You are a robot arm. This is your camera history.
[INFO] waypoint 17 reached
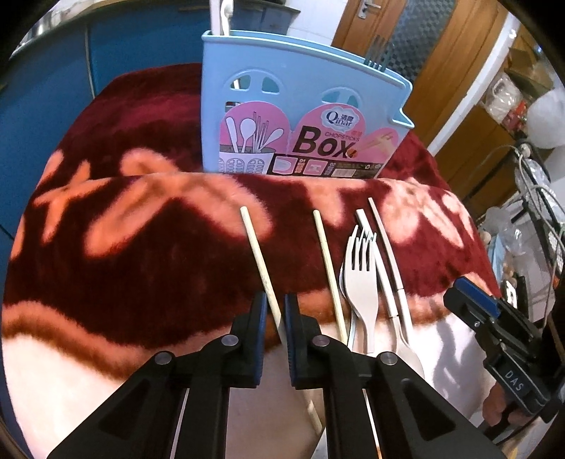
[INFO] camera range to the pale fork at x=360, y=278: 13.8 centimetres
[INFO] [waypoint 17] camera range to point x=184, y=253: 12.5 centimetres
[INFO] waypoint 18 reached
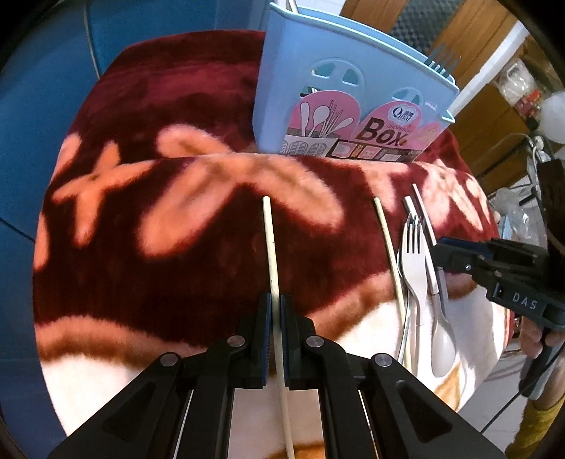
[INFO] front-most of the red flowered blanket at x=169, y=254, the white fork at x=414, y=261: The red flowered blanket
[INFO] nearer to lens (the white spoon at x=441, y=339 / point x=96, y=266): Point x=96, y=266
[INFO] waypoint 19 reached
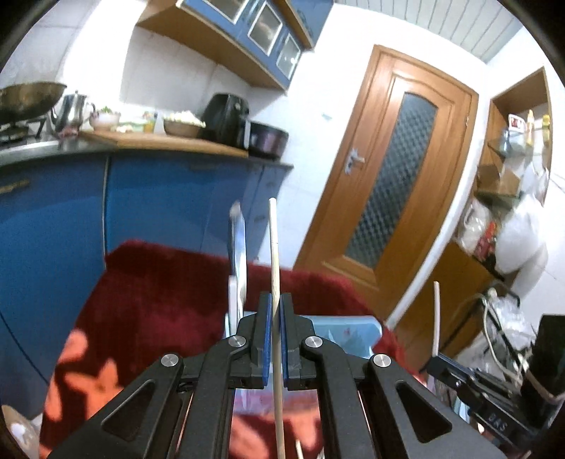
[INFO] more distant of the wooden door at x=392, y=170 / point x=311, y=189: Point x=311, y=189
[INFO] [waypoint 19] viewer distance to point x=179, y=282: 35.3 centimetres
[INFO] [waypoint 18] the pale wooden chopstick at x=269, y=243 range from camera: 13.1 centimetres
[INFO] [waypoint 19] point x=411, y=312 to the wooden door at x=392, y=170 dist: 95.2 centimetres
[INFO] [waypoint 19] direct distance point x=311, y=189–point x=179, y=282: 125.0 centimetres
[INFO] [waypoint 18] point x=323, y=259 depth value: 13.6 centimetres
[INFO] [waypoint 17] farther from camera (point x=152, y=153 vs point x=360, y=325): Point x=152, y=153
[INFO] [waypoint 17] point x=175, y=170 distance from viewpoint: 17.7 centimetres
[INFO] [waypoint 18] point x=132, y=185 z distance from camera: 12.4 centimetres
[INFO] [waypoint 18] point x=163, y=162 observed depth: 13.5 centimetres
